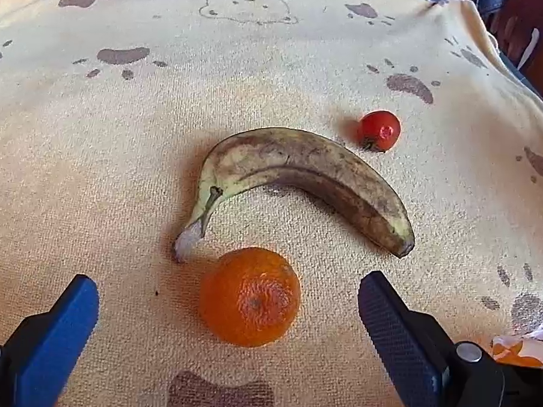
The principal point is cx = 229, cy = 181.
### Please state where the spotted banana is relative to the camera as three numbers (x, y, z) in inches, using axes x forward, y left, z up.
(7.5, -1.5, 0.1)

